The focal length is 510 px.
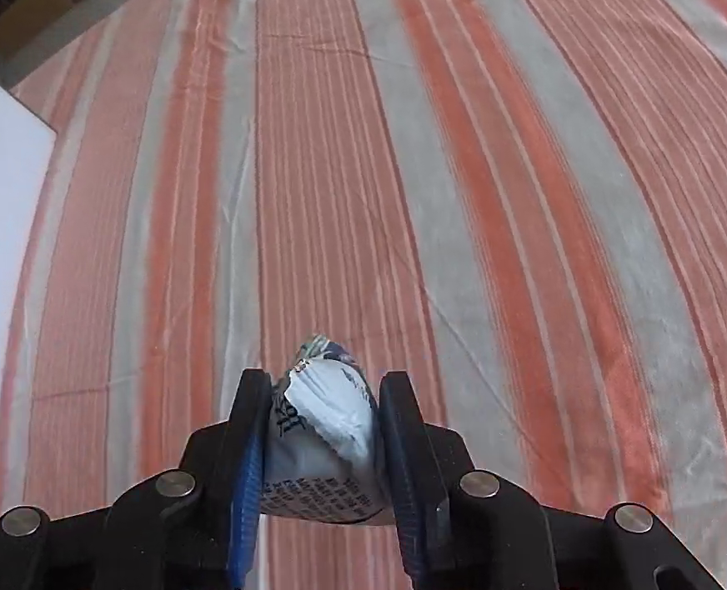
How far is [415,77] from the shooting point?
27.5 cm

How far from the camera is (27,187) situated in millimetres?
376

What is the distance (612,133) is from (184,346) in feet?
0.795

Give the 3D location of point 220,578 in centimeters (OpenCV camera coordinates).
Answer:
(-2.0, 4.2, 6.6)

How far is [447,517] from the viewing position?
7.6cm

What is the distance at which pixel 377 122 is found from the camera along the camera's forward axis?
0.272 meters

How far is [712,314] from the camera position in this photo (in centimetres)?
17.1

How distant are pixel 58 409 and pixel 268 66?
10.75 inches

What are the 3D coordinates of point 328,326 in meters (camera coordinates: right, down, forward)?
(-0.016, 0.014, 0.235)

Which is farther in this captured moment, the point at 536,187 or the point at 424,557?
the point at 536,187

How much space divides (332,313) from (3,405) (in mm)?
267

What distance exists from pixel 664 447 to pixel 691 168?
0.402 ft

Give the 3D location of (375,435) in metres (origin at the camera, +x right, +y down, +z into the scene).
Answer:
(0.003, 0.029, 0.103)

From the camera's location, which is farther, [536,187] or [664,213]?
[536,187]

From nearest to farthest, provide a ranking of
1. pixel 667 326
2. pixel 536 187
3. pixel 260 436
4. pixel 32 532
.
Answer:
1. pixel 32 532
2. pixel 260 436
3. pixel 667 326
4. pixel 536 187

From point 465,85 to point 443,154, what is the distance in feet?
0.158

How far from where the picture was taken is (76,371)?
28.7cm

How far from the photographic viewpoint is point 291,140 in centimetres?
29.2

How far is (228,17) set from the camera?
0.382 meters

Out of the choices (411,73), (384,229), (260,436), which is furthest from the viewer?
(411,73)

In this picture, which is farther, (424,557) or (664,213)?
(664,213)

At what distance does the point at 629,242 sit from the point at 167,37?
42.8 cm

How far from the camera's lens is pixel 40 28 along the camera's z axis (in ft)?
6.981
